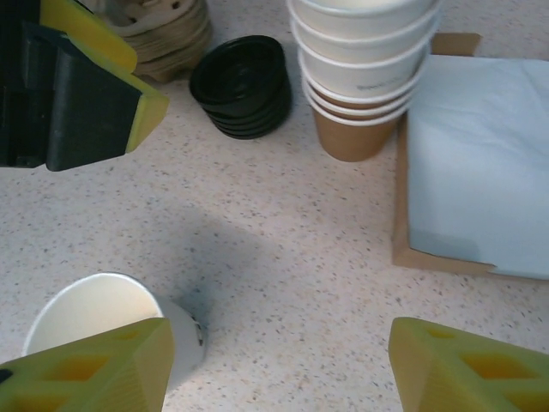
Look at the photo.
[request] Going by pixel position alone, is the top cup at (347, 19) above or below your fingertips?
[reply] above
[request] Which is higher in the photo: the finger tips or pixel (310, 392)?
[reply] the finger tips
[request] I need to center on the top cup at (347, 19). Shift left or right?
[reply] right
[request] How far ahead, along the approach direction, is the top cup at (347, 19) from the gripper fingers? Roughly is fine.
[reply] approximately 13 centimeters
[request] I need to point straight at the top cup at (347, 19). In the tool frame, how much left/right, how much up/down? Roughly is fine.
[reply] right 3 centimeters; up 8 centimeters
